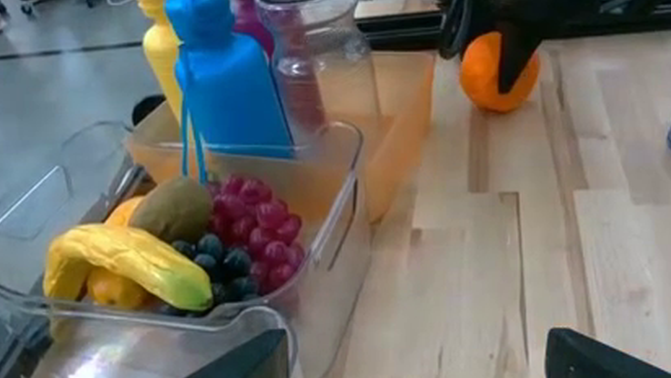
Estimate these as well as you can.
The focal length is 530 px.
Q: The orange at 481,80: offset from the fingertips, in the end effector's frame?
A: Right by 0.090 m, then up by 0.041 m, then forward by 0.422 m
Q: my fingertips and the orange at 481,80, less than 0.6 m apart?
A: Yes
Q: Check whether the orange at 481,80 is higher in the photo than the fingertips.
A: Yes
